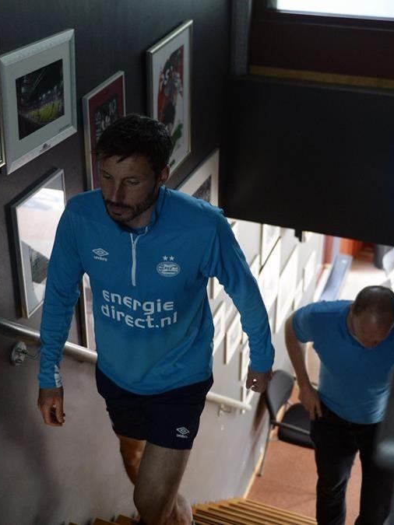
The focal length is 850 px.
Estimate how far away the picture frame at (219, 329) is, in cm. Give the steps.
Endpoints: (220, 302), (219, 346)
Real span ~ 32.0 cm
Apparent span = sqrt((220 - 219)**2 + (346 - 302)**2) = 44 px
Distance from the camera = focal length * real span / apparent span = 850 * 32.0 / 44 = 618.2 cm
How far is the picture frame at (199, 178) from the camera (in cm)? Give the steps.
Endpoints: (215, 149), (215, 205)
Real span ~ 33.9 cm
Apparent span = 205 - 149 = 56 px
Distance from the camera = focal length * real span / apparent span = 850 * 33.9 / 56 = 514.6 cm
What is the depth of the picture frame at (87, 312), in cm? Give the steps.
Endpoints: (83, 275), (88, 348)
Real span ~ 32.6 cm
Apparent span = sqrt((88 - 83)**2 + (348 - 275)**2) = 73 px
Distance from the camera = focal length * real span / apparent span = 850 * 32.6 / 73 = 379.6 cm
